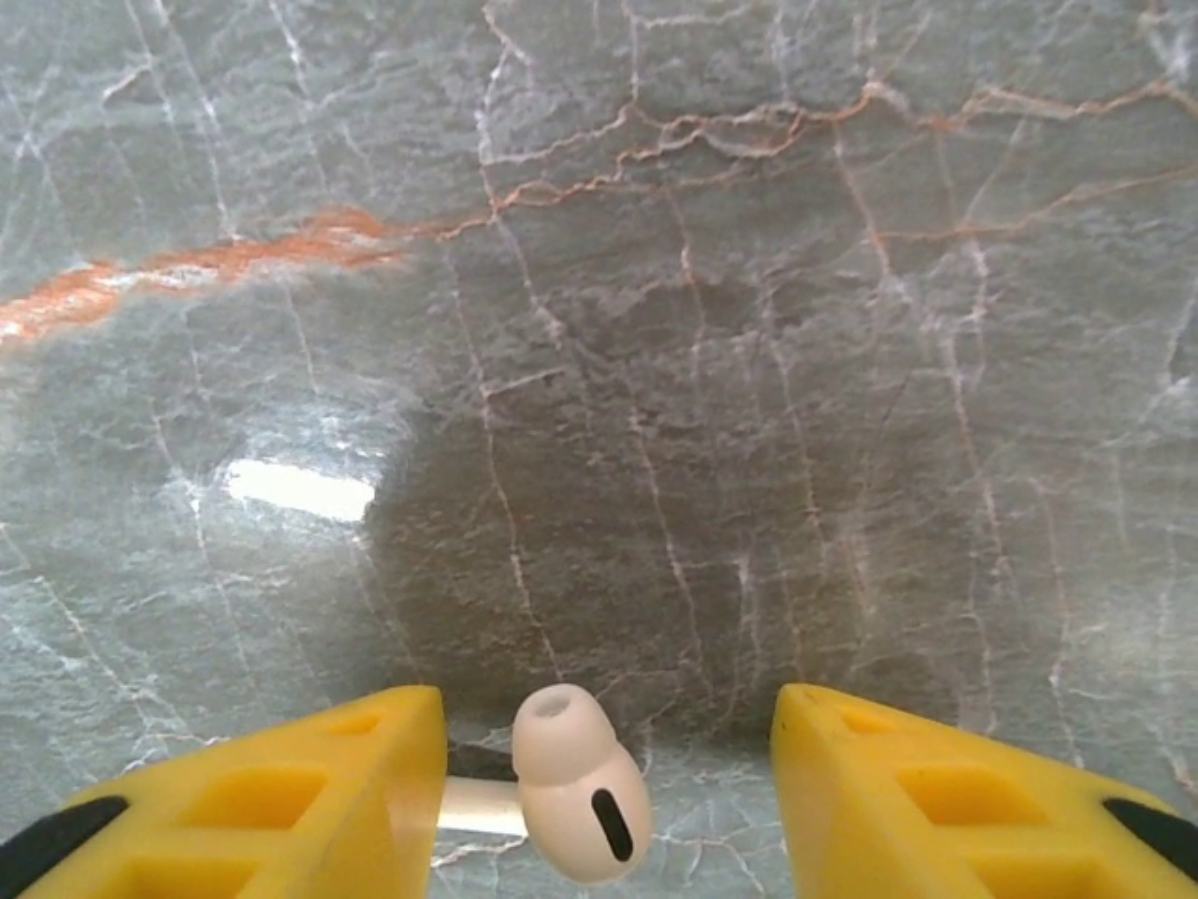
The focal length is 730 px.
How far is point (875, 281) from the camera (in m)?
0.073
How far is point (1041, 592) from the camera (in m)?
0.083
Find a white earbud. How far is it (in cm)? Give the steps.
Position in the image: (583, 793)
Opposite edges: (534, 844), (594, 696)
Span in pixels = sqrt((594 - 534)**2 + (844 - 696)**2) = 160 px
Real span ~ 1.9 cm
Depth = focal length * real span / span in pixels = 730 * 1.9 / 160 = 8.7 cm
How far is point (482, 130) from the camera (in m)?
0.072
